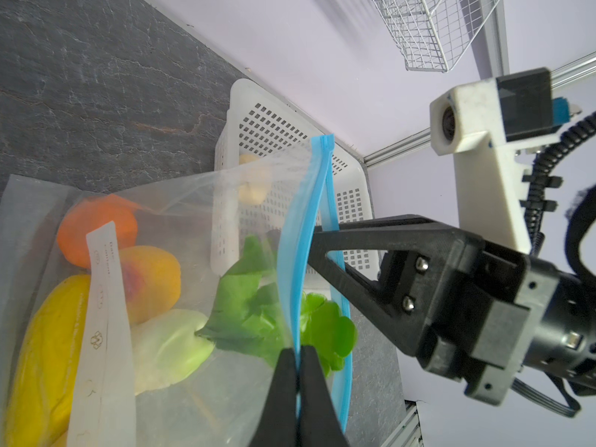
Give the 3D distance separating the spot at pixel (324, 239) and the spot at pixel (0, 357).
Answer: 26.6 centimeters
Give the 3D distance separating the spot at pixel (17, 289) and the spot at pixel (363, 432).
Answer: 59.5 centimeters
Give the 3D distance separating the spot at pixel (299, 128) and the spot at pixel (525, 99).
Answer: 32.3 centimeters
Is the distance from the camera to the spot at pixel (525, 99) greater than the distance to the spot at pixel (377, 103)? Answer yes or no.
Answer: no
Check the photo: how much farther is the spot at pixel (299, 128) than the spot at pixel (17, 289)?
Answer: 21.1 centimeters
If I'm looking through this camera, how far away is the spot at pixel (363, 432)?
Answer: 52.2 centimeters
